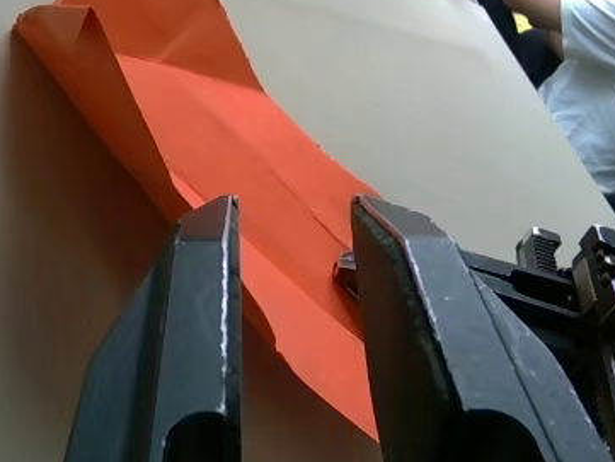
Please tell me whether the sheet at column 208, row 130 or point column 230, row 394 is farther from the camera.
sheet at column 208, row 130

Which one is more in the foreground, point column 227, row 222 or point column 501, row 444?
point column 501, row 444

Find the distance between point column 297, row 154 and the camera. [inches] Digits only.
9.3

